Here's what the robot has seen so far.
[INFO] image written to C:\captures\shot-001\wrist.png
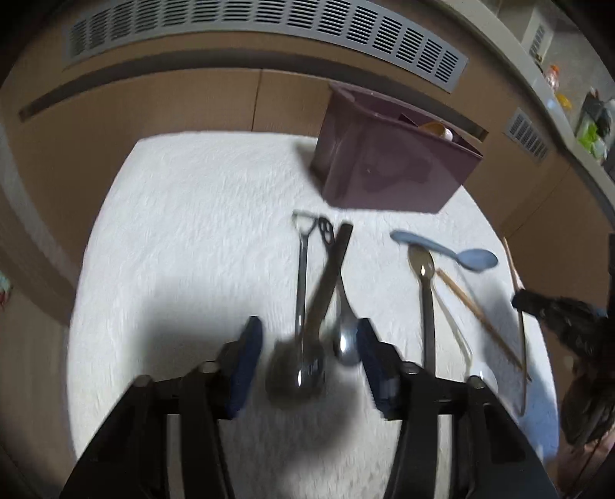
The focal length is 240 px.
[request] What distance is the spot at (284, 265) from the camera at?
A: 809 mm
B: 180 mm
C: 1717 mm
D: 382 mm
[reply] B
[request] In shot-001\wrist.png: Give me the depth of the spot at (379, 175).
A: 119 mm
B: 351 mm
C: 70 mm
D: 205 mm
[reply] D
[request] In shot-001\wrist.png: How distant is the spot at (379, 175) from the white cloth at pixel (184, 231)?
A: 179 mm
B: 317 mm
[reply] A
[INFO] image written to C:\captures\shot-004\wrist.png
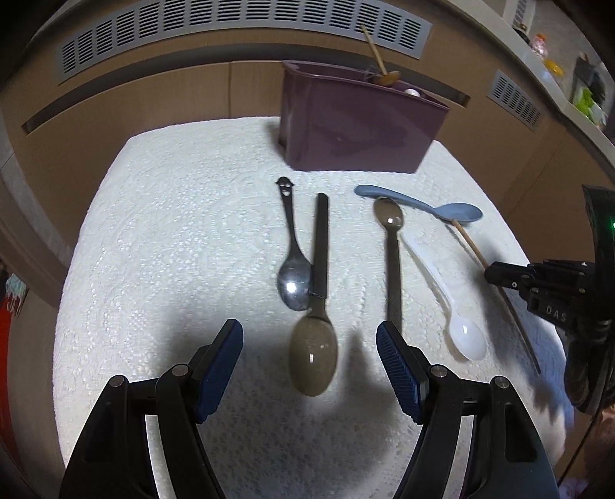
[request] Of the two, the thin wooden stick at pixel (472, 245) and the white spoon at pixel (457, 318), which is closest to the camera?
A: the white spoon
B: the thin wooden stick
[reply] A
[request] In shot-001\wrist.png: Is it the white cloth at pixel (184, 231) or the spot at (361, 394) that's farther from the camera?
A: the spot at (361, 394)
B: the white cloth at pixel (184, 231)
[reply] B
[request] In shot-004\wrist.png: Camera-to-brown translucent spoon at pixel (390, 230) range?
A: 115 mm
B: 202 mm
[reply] B
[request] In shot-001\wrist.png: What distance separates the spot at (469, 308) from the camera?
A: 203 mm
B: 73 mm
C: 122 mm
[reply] A
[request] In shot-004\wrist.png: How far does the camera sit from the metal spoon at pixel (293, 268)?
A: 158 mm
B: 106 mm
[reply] A
